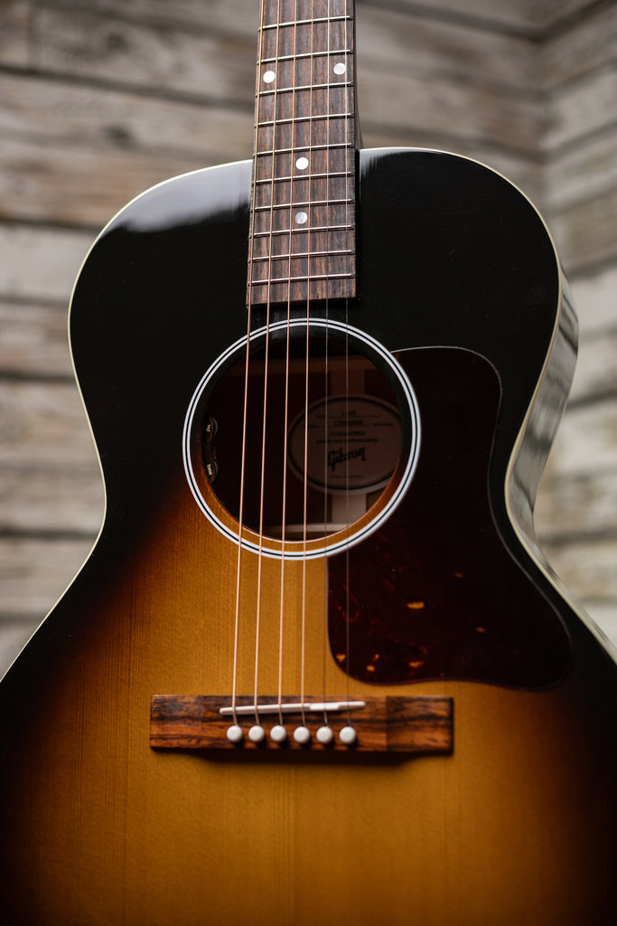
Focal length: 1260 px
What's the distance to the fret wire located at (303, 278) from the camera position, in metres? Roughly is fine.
0.60 metres

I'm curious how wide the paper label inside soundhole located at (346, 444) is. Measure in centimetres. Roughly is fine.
6 centimetres

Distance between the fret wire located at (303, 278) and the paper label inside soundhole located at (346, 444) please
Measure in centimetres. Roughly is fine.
11 centimetres

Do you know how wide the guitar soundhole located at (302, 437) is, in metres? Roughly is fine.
0.12 metres

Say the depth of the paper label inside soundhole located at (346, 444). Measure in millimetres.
681 millimetres

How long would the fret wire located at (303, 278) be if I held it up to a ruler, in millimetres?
49 millimetres

